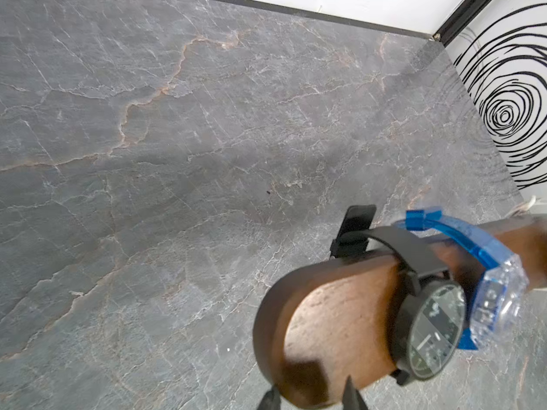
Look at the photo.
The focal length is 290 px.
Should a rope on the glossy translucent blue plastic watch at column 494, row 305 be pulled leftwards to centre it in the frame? Yes
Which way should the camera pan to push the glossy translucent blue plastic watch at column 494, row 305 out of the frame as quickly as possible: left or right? Left
